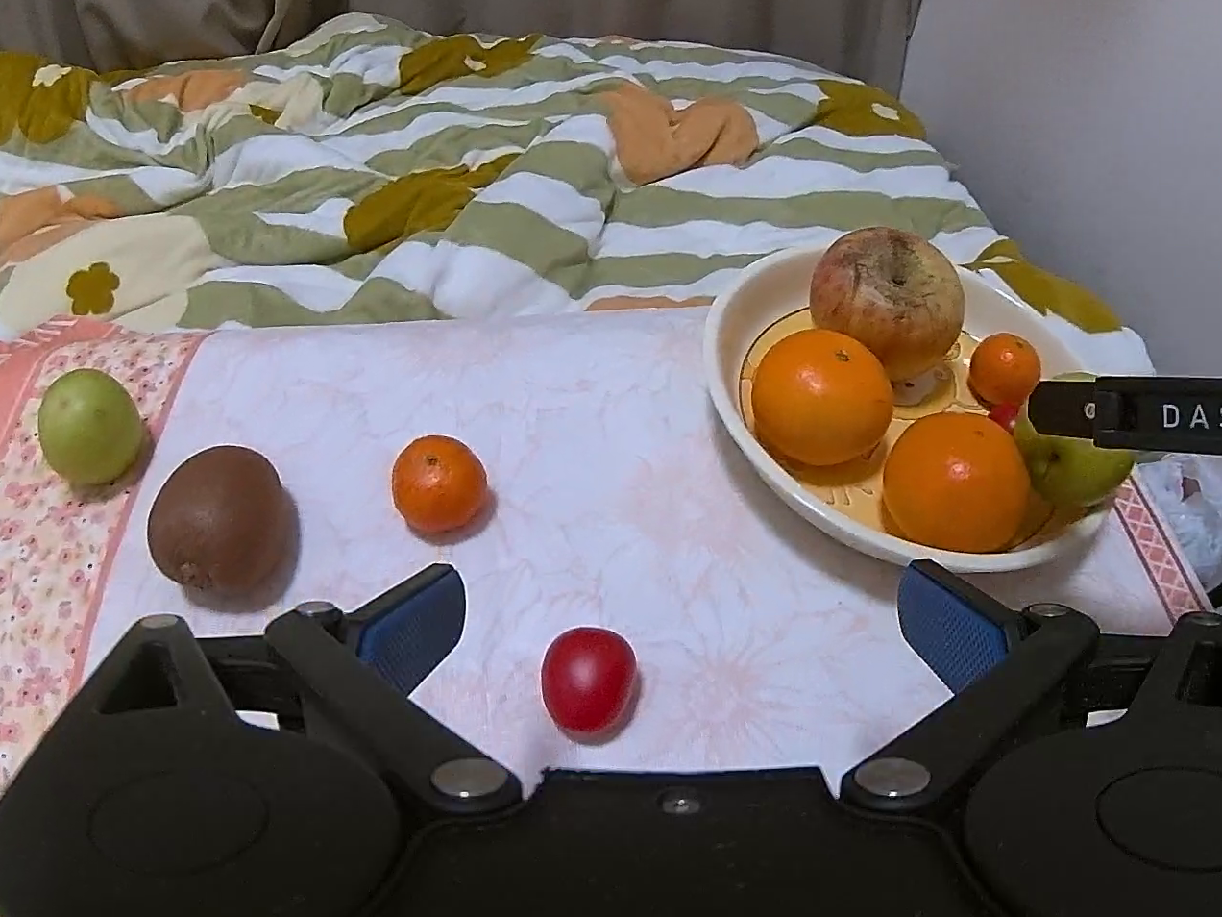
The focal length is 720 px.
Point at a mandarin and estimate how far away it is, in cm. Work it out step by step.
Position in the image: (823, 404)
Edge pixels: (751, 397), (892, 397)
Size in pixels = 892 - 751 = 141 px
Actual size: about 5.7 cm
Depth = focal length * actual size / size in pixels = 720 * 5.7 / 141 = 29.1 cm
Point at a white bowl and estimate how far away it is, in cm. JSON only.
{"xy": [769, 291], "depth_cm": 34.8}
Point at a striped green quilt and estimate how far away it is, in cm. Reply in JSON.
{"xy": [375, 170], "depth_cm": 76.0}
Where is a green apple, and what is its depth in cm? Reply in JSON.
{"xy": [1068, 469], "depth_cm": 25.1}
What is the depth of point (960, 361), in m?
0.36
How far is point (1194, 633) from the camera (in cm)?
8.2
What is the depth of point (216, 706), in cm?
6.8
